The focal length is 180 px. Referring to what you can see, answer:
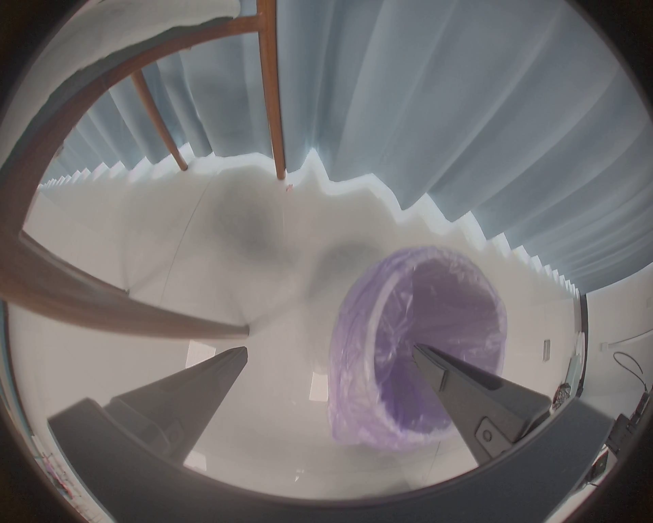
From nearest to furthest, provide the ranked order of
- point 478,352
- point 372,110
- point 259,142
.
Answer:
point 478,352 < point 372,110 < point 259,142

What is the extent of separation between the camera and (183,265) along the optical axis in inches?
14.60

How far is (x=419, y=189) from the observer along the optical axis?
0.393 m

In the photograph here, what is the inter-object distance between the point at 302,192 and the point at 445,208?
1.454 ft

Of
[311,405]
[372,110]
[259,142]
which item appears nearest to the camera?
[372,110]

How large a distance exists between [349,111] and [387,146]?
176mm

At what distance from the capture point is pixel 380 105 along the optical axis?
27.2cm

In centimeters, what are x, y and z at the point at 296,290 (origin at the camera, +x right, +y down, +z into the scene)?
(-7.0, 6.5, 40.0)

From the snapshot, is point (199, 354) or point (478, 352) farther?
point (199, 354)

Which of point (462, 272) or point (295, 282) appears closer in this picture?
point (462, 272)

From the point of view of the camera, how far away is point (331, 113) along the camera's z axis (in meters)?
0.337

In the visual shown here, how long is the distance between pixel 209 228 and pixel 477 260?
86.3 cm

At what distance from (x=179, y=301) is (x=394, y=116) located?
0.669 metres

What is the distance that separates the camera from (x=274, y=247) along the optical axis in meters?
0.423

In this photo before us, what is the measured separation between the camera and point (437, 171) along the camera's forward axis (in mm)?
325

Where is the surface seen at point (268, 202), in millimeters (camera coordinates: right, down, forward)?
(-160, -163, 456)

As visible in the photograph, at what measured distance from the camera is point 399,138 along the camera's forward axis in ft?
1.194

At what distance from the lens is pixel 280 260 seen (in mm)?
416

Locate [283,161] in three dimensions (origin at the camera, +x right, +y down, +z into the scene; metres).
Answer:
(-0.113, -0.267, 0.422)

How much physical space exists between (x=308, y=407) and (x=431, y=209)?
0.678 meters

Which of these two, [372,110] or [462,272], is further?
[372,110]

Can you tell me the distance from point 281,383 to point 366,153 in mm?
587

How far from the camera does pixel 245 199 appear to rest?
1.477ft
